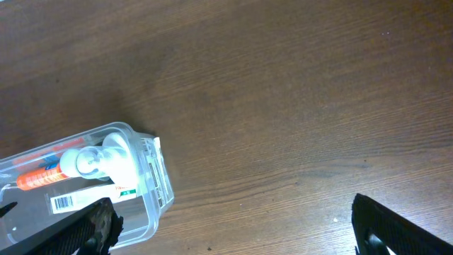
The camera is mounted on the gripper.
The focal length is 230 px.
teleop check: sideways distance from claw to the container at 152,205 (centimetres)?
8.1 cm to the left
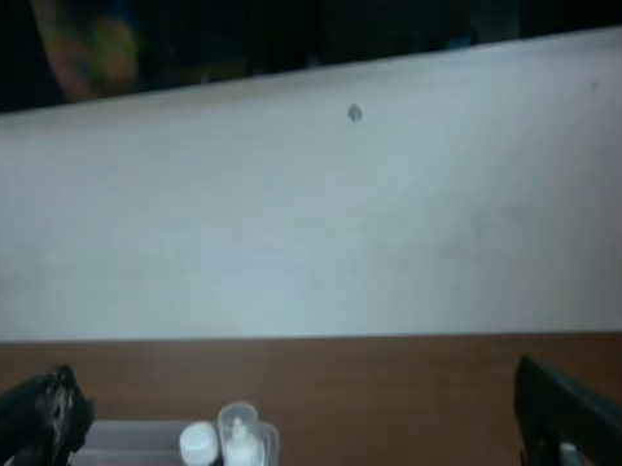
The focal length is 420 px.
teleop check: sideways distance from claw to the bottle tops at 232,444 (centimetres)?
3.8 cm to the left
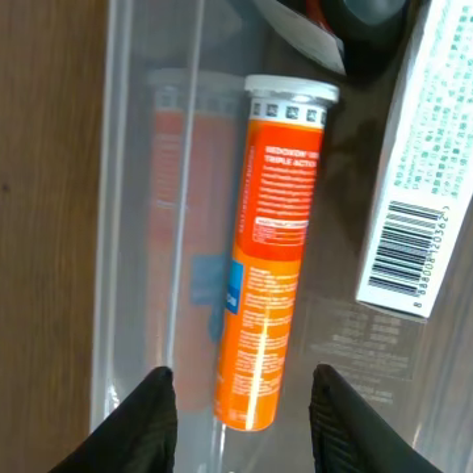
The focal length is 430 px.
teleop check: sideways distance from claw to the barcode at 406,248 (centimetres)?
4.7 cm to the right
